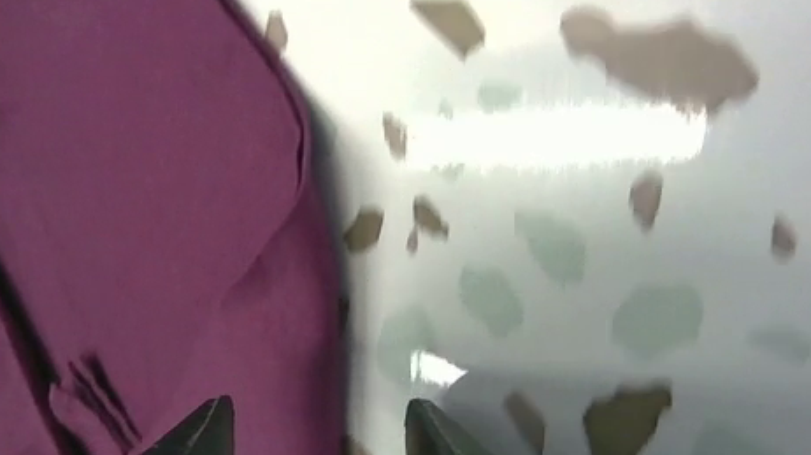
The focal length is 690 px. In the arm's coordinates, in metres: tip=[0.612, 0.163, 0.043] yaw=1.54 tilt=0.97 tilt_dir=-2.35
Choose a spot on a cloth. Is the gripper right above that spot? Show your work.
Cloth: at (132, 216)
Going straight down, the gripper lands at: (384, 392)
Offset right in the picture: about -0.107 m
Offset up in the picture: about 0.033 m
Picture right, in the arm's axes = (cos(yaw), sin(yaw)) = (cos(1.54), sin(1.54)) = (0.031, 1.000)
Picture up, in the arm's axes = (-sin(yaw), cos(yaw)) = (-1.000, 0.031)
Move = offset right * picture right + offset up * picture up = -0.107 * (0.031, 1.000) + 0.033 * (-1.000, 0.031) = (-0.036, -0.106) m
New position = tip + move = (0.612, 0.163) + (-0.036, -0.106) = (0.576, 0.057) m
Length of the move = sqrt((-0.036)^2 + (-0.106)^2) = 0.112 m
Lined up (within 0.02 m)? 0.112 >= 0.02, so no
